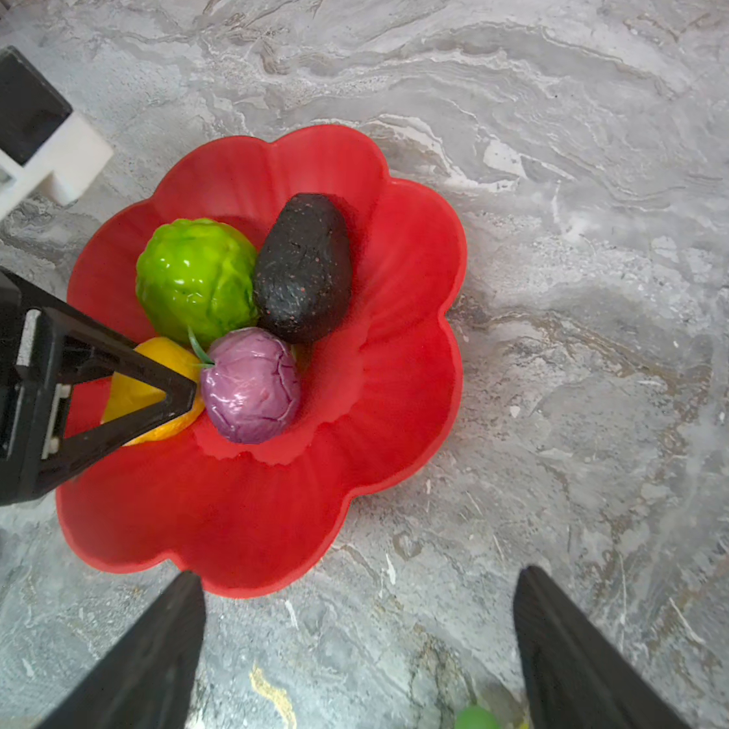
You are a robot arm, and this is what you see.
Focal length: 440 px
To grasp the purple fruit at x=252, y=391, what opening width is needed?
The purple fruit at x=252, y=391: about 4.9 centimetres.
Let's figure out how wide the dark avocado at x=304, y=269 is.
About 5.3 centimetres, judging by the image.
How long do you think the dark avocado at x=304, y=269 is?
My estimate is 8.4 centimetres.
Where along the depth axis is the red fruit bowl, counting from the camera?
23.3 centimetres, roughly.
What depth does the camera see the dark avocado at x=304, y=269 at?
Close to 23.0 centimetres.
